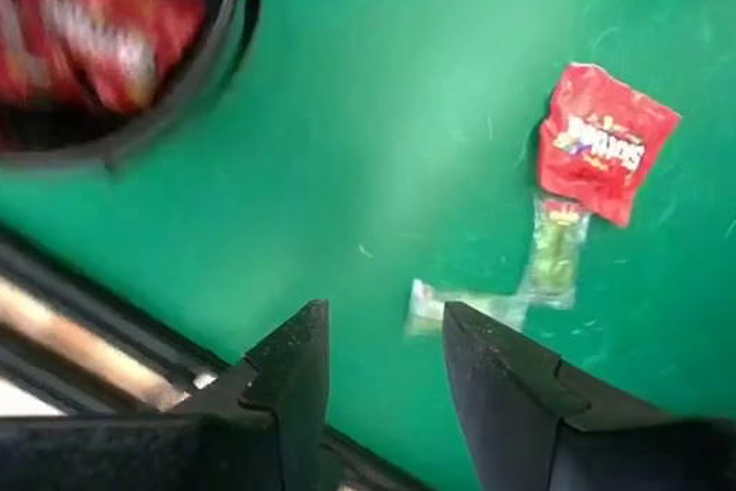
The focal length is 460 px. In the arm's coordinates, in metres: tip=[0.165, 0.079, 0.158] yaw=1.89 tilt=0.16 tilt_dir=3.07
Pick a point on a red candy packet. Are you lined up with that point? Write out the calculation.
Red candy packet: at (607, 128)
Going straight down, the gripper lands at: (347, 217)
Offset right in the picture ≈ 0.149 m
Offset up in the picture ≈ 0.052 m
Picture right, in the arm's axes = (cos(yaw), sin(yaw)) = (cos(1.89), sin(1.89)) = (-0.314, 0.949)
Picture up, in the arm's axes = (-sin(yaw), cos(yaw)) = (-0.949, -0.314)
Move = offset right × picture right + offset up × picture up = 0.149 × (-0.314, 0.949) + 0.052 × (-0.949, -0.314) = (-0.096, 0.125) m
Goal = tip + move = (0.165, 0.079) + (-0.096, 0.125) = (0.069, 0.204) m
Length of the move = √((-0.096)² + 0.125²) = 0.158 m
Lined up (within 0.02 m)? 0.158 ≥ 0.02, so no
